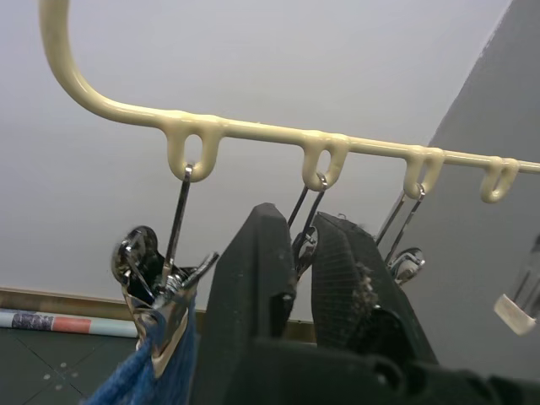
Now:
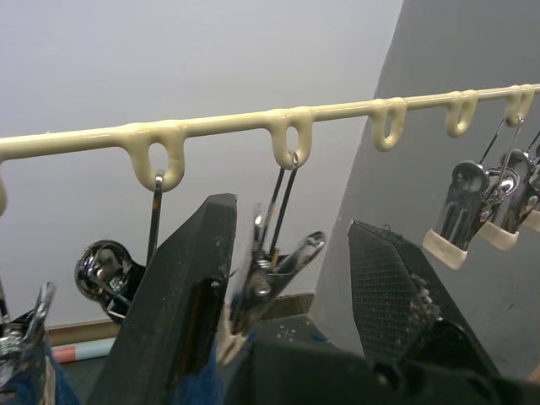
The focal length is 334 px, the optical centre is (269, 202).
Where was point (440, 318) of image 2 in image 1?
on the gripper
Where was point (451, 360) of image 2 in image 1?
on the gripper
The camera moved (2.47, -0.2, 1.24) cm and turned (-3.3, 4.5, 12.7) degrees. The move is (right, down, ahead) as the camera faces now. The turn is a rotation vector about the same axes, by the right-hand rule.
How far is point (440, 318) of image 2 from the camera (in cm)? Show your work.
In image 1: it moves with the camera, so can't triangulate
Depth ≈ 6.3 cm
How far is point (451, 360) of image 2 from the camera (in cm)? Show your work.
In image 1: it moves with the camera, so can't triangulate
Depth ≈ 6.2 cm
